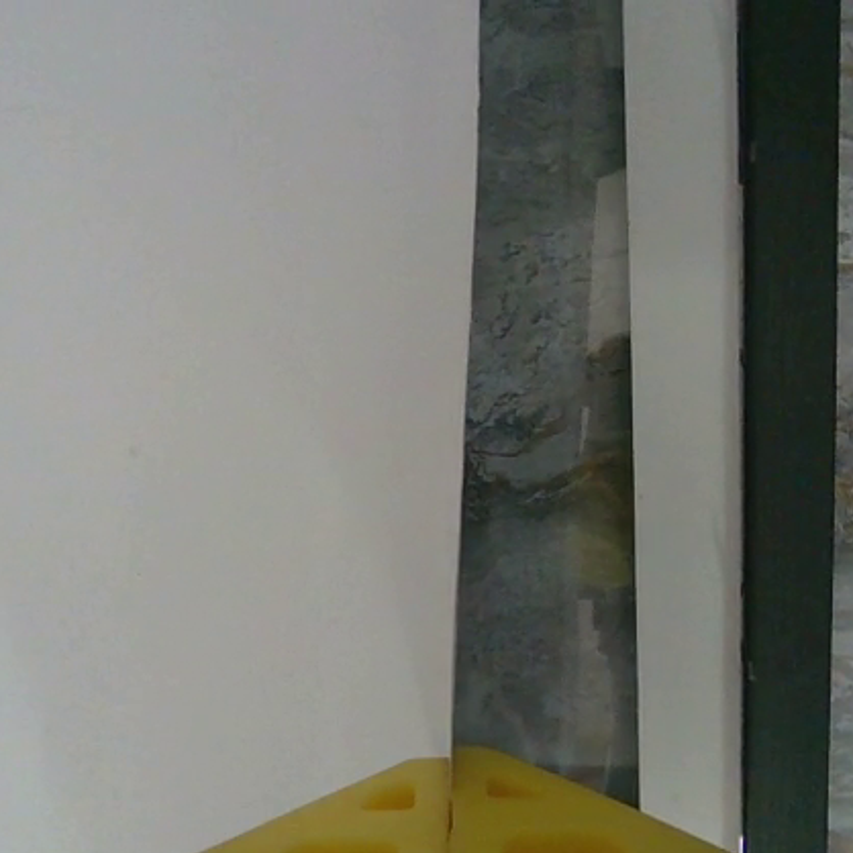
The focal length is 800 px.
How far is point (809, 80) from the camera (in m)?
0.18
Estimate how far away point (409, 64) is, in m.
0.19
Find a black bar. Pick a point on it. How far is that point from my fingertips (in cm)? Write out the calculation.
Where the fingertips would meet: at (448, 792), depth ≈ 9.3 cm
Black bar: at (788, 35), depth ≈ 17.7 cm
Forward = object depth − fingertip depth = 17.7 − 9.3 = 8.4 cm
Right of the fingertips ≈ 7.7 cm
Down from the fingertips ≈ -13.8 cm
Total distance = √(forward² + right² + down²) = √(8.4² + 7.7² + (-13.8)²) = 17.9 cm
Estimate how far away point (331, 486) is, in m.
0.20
